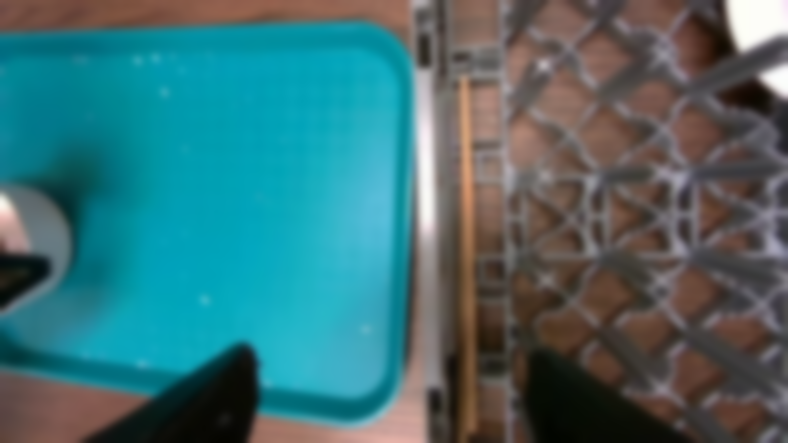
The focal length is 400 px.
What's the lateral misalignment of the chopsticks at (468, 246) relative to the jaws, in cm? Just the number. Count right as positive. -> 5.0
